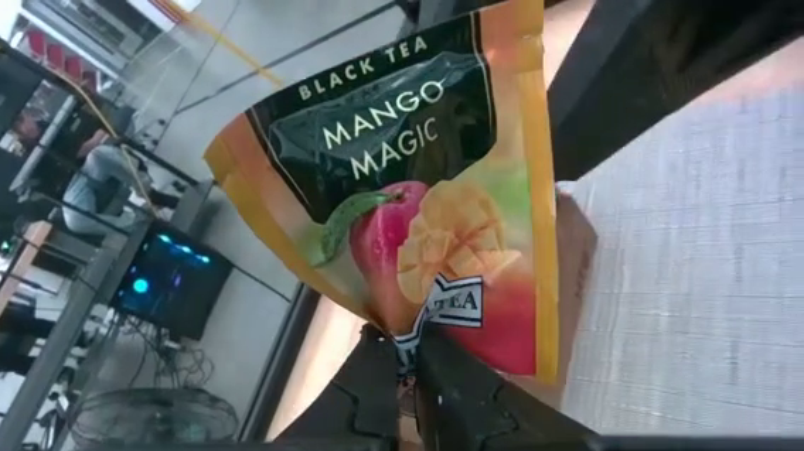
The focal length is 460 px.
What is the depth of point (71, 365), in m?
2.462
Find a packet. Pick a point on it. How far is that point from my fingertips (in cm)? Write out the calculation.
Where the fingertips would meet: pixel (397, 339), depth ≈ 11.0 cm
Packet: pixel (381, 167), depth ≈ 9.3 cm
Forward = object depth − fingertip depth = 9.3 − 11.0 = -1.7 cm
Right of the fingertips ≈ -0.5 cm
Down from the fingertips ≈ -3.8 cm
Distance = √(forward² + right² + down²) = √((-1.7)² + (-0.5)² + (-3.8)²) = 4.2 cm
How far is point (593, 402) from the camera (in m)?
0.252
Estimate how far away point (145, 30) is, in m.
4.478
